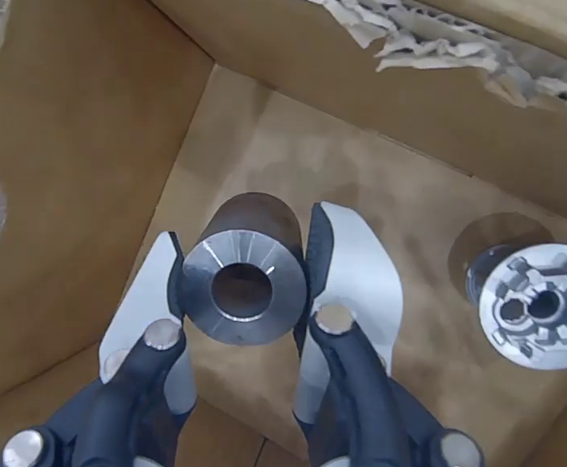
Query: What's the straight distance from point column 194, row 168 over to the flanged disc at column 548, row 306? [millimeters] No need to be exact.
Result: 211 millimeters
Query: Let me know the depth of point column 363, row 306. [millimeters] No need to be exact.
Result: 95 millimeters
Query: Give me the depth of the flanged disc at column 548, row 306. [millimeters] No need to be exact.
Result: 180 millimeters
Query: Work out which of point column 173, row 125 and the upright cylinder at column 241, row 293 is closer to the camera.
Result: the upright cylinder at column 241, row 293
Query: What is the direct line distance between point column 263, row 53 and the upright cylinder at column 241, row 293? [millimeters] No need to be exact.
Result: 112 millimeters
